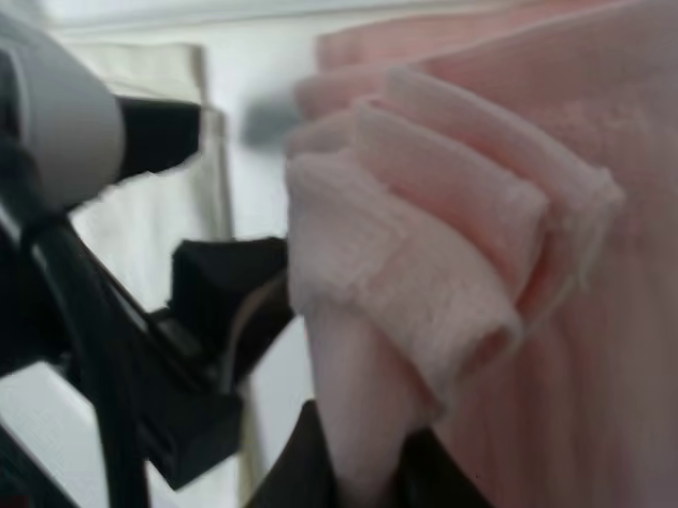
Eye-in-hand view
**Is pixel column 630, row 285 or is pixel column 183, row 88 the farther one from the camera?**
Between pixel column 630, row 285 and pixel column 183, row 88, the one lying at greater depth is pixel column 183, row 88.

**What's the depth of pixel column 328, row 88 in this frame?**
In camera coordinates, pixel column 328, row 88 has a depth of 8.9 inches.

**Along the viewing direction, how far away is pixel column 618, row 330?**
In this image, the depth of pixel column 618, row 330 is roughly 6.7 inches.

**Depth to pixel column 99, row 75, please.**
The range from the camera to pixel column 99, row 75 is 13.5 inches.

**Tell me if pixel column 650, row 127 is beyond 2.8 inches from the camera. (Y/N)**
Y

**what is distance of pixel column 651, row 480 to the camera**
In this image, the depth of pixel column 651, row 480 is roughly 6.8 inches.

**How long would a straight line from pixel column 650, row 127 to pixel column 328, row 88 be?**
The distance from pixel column 650, row 127 to pixel column 328, row 88 is 4.2 inches.

